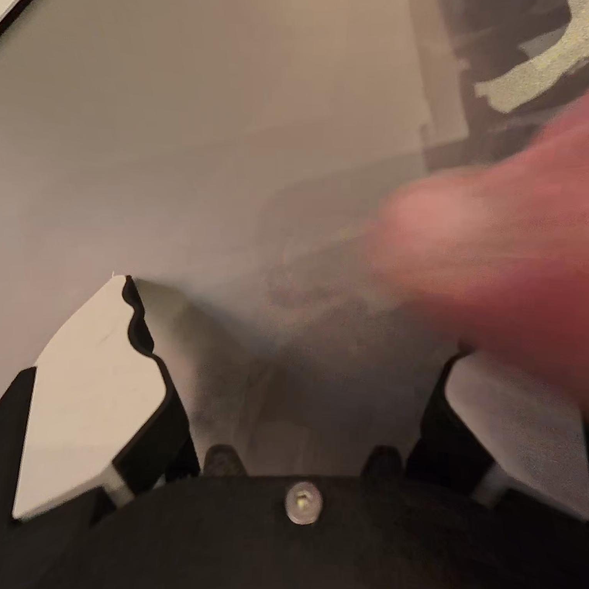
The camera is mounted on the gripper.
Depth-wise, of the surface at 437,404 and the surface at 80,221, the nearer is the surface at 437,404.
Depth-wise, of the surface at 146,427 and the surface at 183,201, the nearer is the surface at 146,427.
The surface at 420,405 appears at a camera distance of 12.8cm.
